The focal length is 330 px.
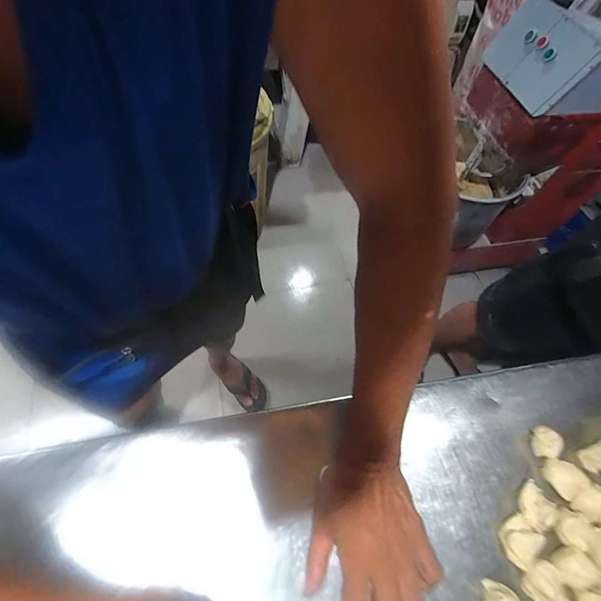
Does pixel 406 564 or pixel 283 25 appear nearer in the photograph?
pixel 283 25

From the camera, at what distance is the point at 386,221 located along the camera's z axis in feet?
0.757

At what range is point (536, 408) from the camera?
38.7 centimetres

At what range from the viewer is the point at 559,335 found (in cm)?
60.3

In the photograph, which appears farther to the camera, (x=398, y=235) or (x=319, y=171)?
(x=319, y=171)

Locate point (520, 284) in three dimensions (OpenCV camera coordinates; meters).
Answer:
(0.443, -0.033, 0.672)

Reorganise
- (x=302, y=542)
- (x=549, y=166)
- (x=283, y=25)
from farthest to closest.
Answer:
(x=549, y=166), (x=302, y=542), (x=283, y=25)

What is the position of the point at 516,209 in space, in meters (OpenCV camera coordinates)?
(0.698, -0.296, 1.080)

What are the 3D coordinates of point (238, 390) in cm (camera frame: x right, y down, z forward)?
(-19.3, 28.2, 104.1)

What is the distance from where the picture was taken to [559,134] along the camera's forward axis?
0.822m

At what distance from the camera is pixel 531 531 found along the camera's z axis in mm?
314

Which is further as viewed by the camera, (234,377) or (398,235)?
(234,377)

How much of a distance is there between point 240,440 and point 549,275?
573 mm

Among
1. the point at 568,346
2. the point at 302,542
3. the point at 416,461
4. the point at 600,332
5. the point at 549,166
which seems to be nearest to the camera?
the point at 302,542

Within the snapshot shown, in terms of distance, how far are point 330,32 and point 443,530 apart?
16.20 inches

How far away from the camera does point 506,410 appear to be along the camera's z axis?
387mm

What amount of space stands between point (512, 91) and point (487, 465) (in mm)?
920

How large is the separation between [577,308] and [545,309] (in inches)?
2.97

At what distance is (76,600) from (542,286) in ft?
2.427

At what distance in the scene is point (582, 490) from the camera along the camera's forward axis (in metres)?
0.335

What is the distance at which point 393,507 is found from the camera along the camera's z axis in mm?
292

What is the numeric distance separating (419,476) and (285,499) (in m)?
0.140

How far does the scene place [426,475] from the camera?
1.146 ft
